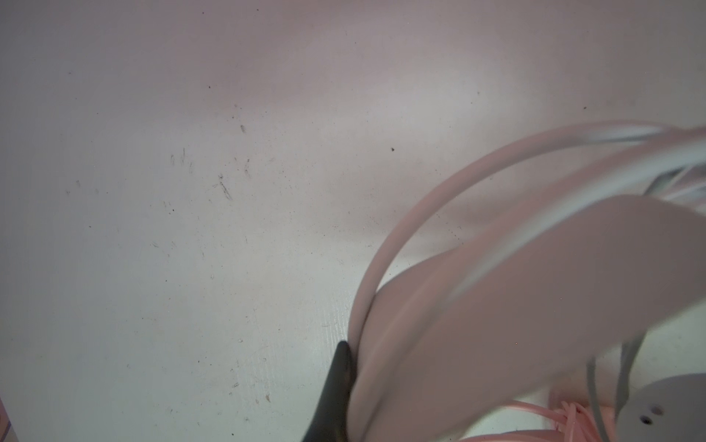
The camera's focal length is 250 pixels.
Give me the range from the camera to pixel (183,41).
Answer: 8.0 in
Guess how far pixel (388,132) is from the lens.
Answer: 8.0 in
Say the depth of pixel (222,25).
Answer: 7.8 in
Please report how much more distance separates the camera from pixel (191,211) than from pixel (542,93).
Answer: 1.3 in
